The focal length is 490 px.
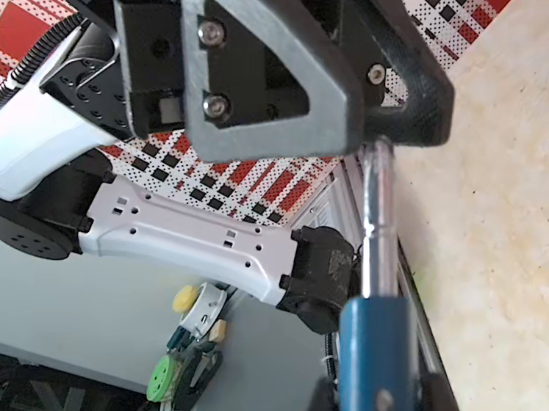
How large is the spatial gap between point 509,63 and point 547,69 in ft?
0.210

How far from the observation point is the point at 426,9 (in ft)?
2.276

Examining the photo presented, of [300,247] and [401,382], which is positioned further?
[300,247]

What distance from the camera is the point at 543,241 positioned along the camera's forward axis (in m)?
0.444

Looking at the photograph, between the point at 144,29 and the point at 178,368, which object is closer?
the point at 144,29

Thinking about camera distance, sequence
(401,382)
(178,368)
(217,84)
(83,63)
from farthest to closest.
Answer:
(178,368), (83,63), (217,84), (401,382)

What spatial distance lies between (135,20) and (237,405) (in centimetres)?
72.7

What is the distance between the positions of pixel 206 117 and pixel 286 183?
712 mm

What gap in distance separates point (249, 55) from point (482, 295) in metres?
0.419

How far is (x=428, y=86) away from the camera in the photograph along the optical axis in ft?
0.368

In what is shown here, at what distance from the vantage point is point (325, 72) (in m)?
0.110

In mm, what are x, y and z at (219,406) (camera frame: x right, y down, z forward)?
(-74, 285, 851)

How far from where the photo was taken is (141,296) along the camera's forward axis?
3.329 ft

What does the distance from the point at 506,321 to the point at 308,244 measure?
0.204 meters

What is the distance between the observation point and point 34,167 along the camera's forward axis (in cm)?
40.5

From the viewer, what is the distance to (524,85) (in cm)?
53.8

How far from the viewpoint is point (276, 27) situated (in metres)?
0.121

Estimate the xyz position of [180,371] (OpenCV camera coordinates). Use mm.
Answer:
(-144, 251, 920)

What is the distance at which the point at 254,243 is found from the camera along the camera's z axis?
0.510m

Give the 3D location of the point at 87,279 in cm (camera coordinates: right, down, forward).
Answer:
(-31.7, 11.4, 98.2)

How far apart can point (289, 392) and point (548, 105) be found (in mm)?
477

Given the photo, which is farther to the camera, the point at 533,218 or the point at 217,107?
the point at 533,218

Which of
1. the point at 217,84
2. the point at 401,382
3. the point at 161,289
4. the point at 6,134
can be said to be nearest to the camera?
the point at 401,382
